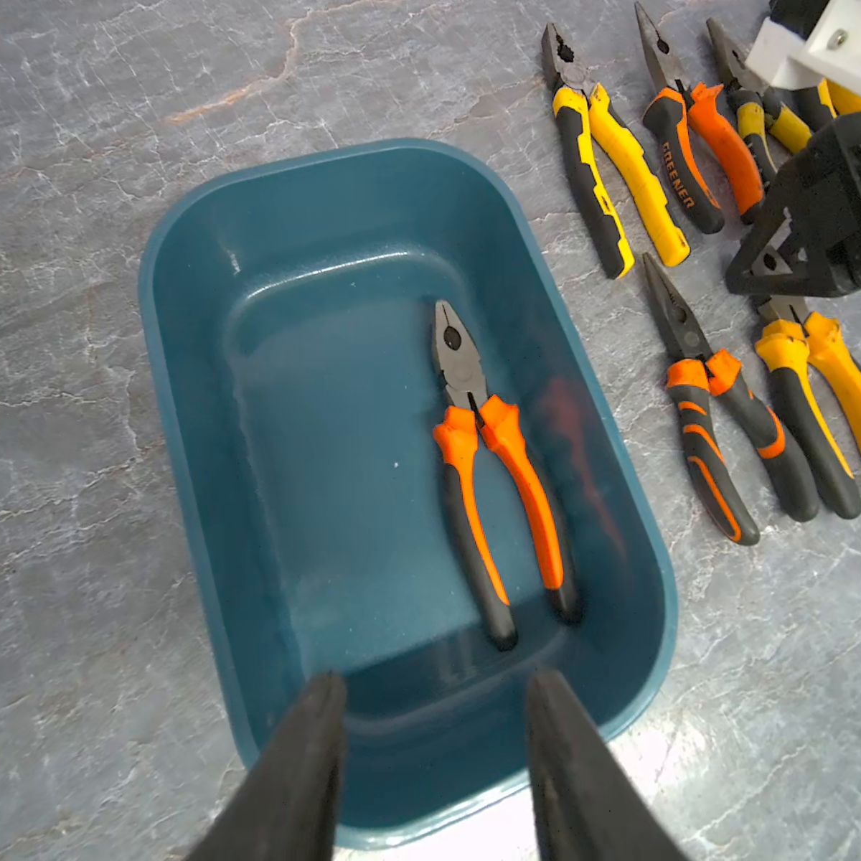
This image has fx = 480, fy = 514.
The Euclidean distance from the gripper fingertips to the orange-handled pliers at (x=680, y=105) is 365 mm.
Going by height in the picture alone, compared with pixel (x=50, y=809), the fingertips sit higher.
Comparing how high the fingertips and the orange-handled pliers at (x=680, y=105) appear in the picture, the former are lower.
